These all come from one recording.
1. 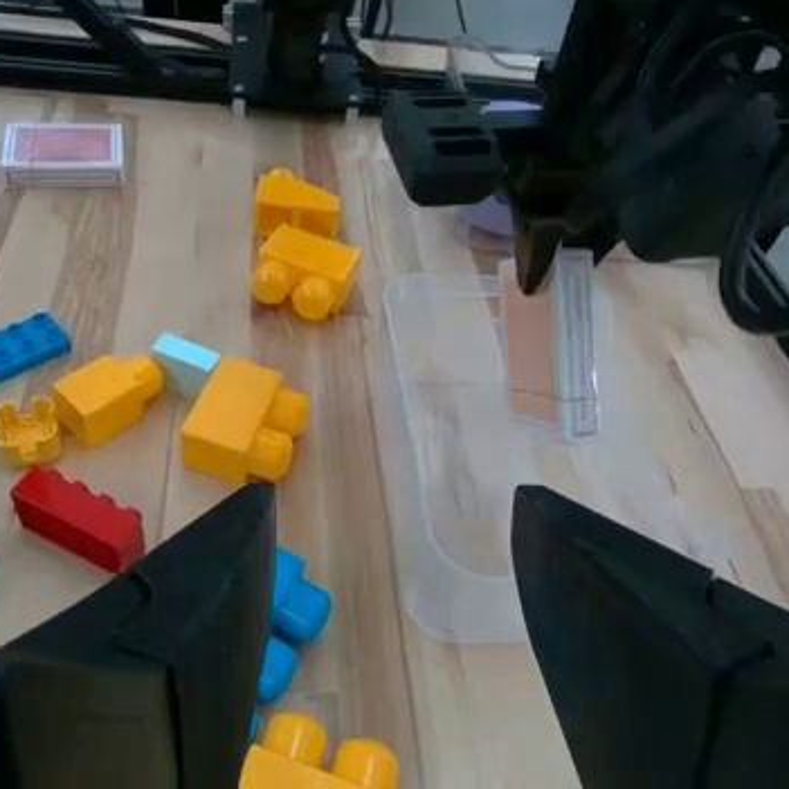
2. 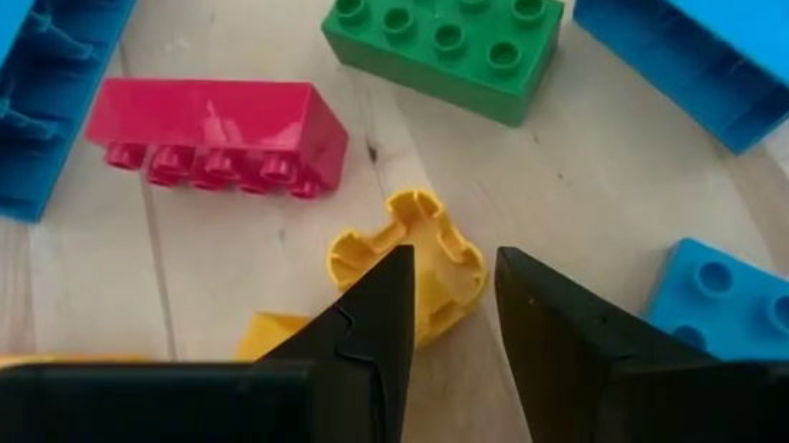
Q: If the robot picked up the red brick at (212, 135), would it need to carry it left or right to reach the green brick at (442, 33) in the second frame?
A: right
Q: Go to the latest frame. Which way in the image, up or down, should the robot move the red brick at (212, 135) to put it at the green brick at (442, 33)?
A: up
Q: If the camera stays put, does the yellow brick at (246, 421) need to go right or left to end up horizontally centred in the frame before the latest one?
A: right
